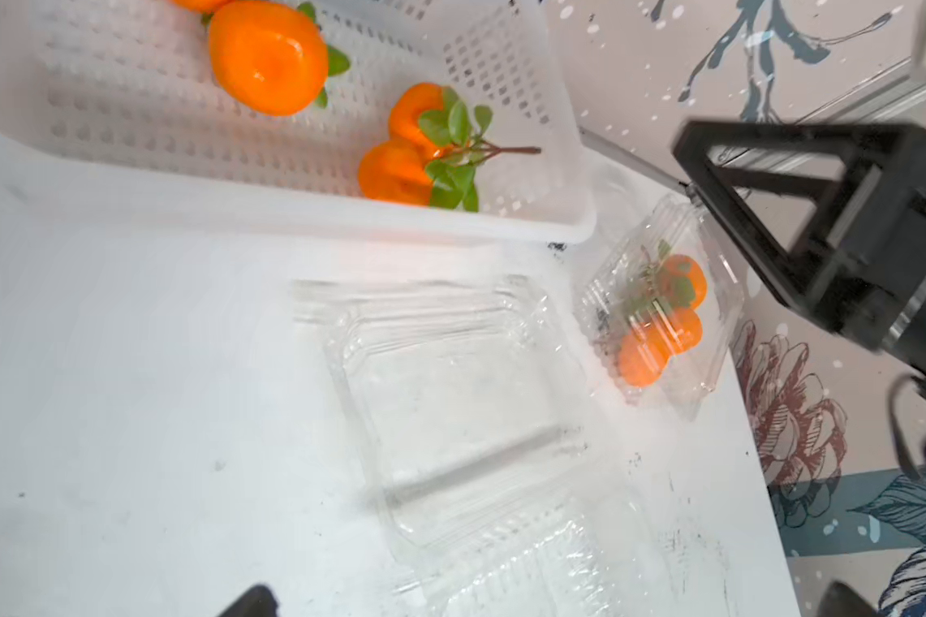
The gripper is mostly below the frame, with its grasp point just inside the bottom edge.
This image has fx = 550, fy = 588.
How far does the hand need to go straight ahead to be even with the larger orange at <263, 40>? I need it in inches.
Roughly 10.8in.
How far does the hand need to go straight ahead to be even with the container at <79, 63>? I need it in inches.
Roughly 9.7in.
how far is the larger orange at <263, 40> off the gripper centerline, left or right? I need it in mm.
It comes to 158mm to the left.
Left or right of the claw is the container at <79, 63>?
Hmm, left.
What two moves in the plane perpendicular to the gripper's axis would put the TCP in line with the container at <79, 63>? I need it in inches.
Shift 9.6in to the left and 2.4in up.
